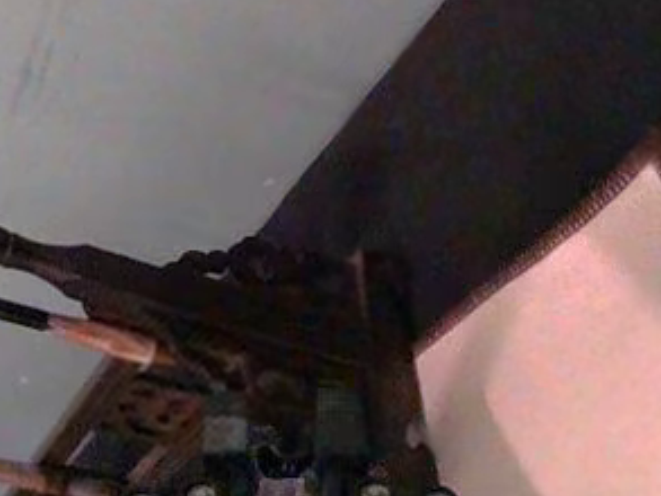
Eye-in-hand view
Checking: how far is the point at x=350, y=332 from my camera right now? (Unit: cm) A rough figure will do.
34 cm or so.
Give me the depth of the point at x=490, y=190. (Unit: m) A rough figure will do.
Somewhere near 0.34 m.
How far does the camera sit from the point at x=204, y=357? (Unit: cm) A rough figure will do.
The depth is 30 cm.
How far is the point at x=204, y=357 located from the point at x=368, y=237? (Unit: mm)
My estimate is 134 mm.
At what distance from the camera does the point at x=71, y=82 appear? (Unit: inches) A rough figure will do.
Somewhere near 17 in.
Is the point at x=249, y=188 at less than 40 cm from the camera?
no
